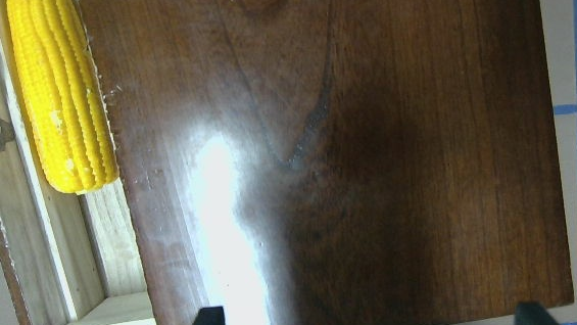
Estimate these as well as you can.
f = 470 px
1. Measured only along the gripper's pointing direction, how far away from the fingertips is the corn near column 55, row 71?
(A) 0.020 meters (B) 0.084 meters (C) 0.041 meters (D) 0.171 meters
(D)
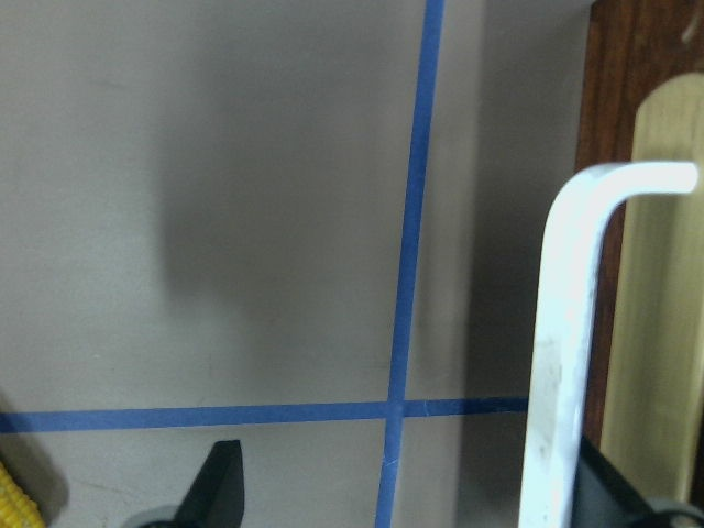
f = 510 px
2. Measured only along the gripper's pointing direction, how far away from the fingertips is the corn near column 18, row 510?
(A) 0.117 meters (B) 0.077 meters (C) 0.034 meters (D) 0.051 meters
(D)
